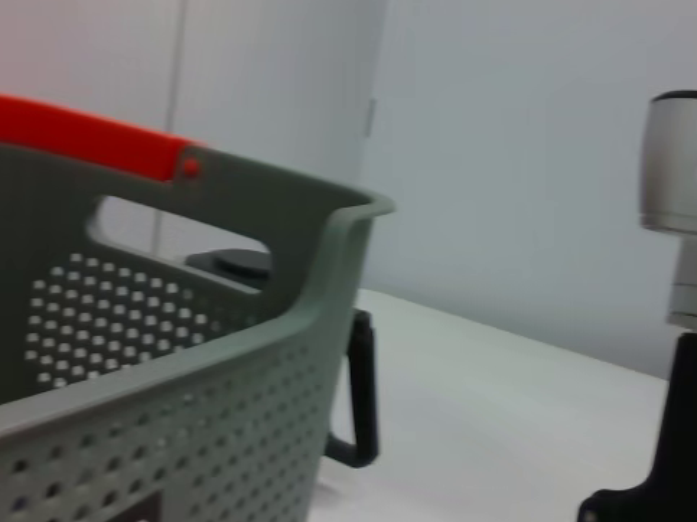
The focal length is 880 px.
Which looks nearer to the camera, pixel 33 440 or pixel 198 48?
pixel 33 440

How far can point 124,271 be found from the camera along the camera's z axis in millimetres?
457

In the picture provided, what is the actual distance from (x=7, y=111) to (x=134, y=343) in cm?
13.6

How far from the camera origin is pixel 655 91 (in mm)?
866

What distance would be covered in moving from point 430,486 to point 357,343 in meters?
0.12

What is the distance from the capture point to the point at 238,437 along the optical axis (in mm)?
298

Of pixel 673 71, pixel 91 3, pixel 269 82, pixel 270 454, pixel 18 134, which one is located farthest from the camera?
pixel 673 71

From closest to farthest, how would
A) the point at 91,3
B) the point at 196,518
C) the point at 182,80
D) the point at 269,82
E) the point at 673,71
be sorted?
the point at 196,518 < the point at 91,3 < the point at 182,80 < the point at 269,82 < the point at 673,71

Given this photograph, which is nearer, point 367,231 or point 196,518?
point 196,518

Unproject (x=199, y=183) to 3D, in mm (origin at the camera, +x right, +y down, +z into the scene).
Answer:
(-72, -38, 431)

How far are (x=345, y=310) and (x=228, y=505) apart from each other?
90mm

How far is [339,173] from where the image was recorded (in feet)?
3.05

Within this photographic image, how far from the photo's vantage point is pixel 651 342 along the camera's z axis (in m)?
0.91

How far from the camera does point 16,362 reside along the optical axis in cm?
48.1

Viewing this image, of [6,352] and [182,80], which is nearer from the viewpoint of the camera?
[6,352]

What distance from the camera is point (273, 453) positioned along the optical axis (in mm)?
325

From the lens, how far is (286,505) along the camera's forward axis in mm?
351

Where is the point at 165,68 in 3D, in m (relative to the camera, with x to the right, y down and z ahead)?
(-0.127, -0.133, 0.615)

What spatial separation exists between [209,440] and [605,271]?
0.71m

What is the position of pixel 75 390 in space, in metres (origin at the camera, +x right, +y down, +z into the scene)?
(-0.066, 0.031, 0.214)

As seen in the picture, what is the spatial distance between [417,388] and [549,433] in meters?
0.11

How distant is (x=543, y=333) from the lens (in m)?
0.95
